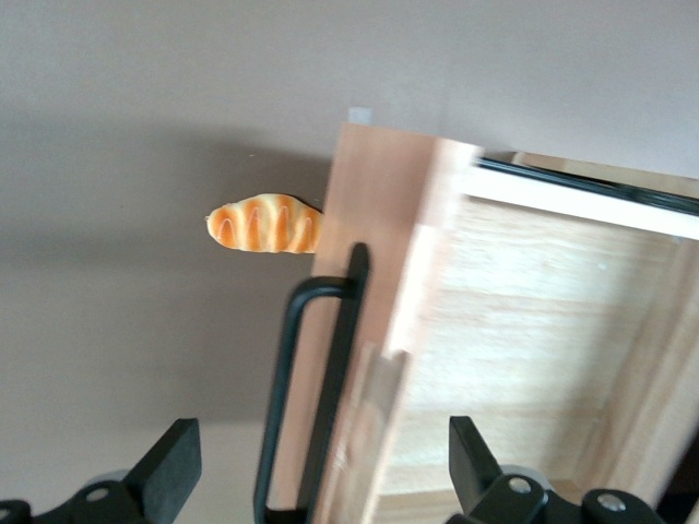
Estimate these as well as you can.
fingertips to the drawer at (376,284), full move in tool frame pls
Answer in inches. right by 0.9 inches, up by 1.5 inches, forward by 1.5 inches
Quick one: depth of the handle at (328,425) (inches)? around 8.8 inches
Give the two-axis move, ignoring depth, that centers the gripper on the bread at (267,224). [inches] left by 2.9 inches, up by 2.0 inches
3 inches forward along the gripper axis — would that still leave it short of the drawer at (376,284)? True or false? false
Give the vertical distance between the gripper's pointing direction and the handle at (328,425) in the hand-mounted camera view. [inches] down by 1.6 inches
